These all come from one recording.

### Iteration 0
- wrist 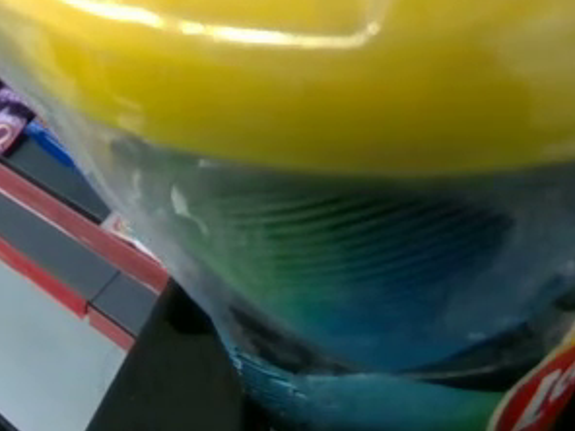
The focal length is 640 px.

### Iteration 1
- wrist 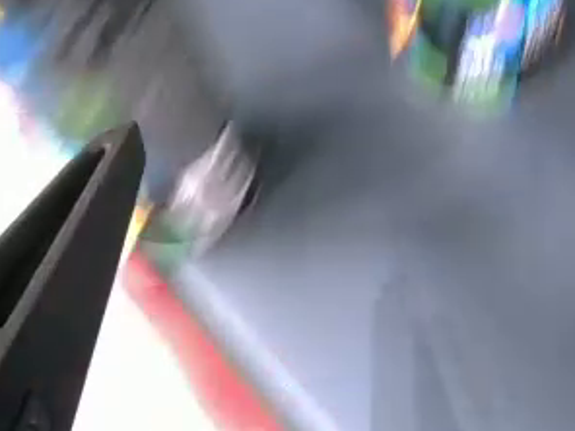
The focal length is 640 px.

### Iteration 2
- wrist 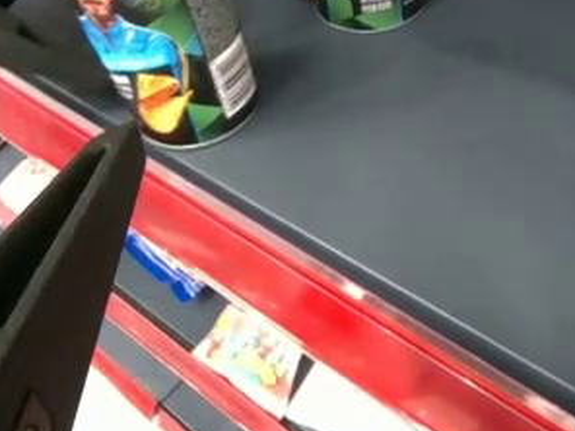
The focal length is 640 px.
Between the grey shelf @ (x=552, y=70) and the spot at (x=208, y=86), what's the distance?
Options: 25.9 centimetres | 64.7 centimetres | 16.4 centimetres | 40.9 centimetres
16.4 centimetres
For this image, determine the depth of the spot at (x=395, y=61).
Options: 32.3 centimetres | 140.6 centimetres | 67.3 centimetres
32.3 centimetres
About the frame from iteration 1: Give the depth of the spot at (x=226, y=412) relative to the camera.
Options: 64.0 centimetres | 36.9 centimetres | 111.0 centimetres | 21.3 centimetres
21.3 centimetres
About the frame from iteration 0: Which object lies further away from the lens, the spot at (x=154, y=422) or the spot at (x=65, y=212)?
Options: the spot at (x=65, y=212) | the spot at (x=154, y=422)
the spot at (x=65, y=212)
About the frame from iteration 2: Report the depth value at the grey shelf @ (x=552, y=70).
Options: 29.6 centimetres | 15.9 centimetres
29.6 centimetres
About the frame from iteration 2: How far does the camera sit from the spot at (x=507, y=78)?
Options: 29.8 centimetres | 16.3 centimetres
29.8 centimetres
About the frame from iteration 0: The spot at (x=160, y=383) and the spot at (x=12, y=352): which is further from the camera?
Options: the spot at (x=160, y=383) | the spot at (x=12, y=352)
the spot at (x=12, y=352)
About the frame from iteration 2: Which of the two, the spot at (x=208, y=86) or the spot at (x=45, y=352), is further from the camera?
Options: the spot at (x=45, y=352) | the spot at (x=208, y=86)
the spot at (x=208, y=86)
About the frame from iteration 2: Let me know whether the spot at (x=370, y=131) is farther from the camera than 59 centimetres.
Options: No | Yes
No
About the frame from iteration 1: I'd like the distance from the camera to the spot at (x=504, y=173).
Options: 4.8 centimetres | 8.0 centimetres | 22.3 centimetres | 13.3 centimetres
22.3 centimetres
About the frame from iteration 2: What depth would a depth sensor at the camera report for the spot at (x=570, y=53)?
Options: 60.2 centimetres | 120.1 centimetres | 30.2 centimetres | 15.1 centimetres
30.2 centimetres
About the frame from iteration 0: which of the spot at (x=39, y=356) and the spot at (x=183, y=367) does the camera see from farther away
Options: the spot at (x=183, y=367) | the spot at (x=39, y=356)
the spot at (x=39, y=356)
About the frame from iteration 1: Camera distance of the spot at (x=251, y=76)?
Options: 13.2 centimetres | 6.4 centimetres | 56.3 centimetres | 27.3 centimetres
27.3 centimetres
